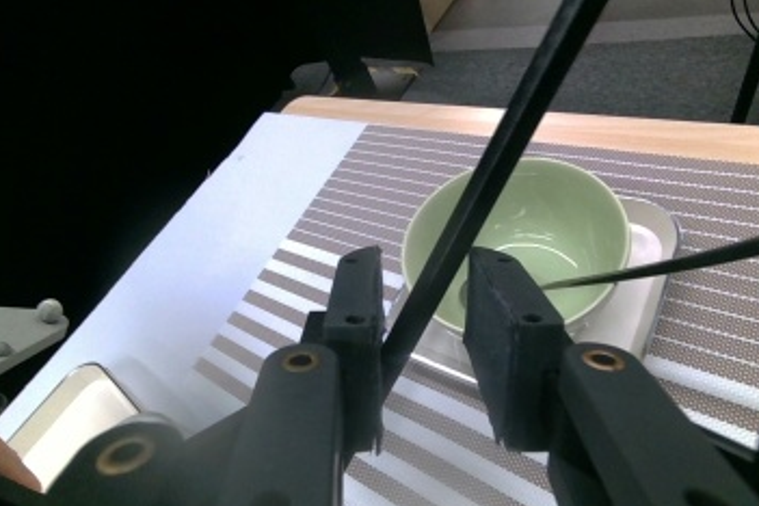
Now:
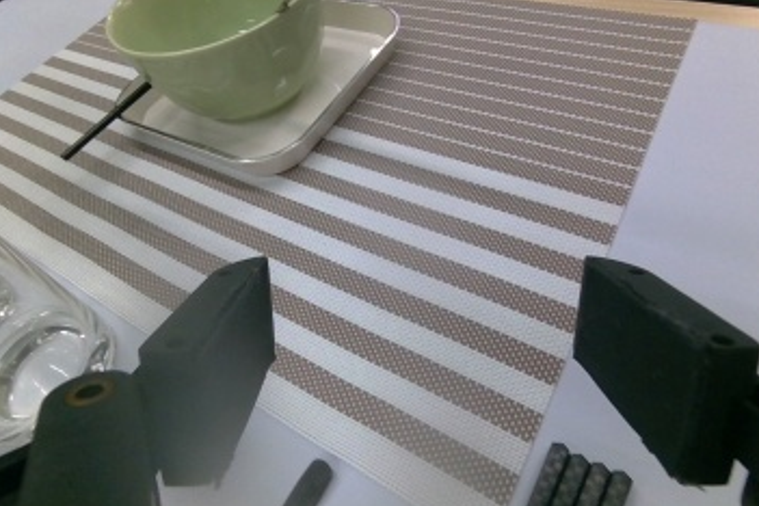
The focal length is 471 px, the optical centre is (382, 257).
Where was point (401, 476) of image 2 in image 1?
out of view
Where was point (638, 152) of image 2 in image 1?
out of view
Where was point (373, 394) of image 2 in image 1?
out of view
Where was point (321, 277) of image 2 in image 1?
out of view
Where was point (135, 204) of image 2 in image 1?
[438, 445]
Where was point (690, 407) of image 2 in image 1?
on the gripper
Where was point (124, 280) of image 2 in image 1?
out of view
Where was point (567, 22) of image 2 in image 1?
out of view
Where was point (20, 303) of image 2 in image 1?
out of view
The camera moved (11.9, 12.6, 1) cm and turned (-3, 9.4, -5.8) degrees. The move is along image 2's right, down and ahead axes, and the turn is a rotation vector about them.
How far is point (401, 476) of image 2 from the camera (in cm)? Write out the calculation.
In image 1: out of view, so can't triangulate
Estimated depth ≈ 16.4 cm
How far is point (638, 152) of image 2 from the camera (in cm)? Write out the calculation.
In image 1: out of view, so can't triangulate
Estimated depth ≈ 22.4 cm
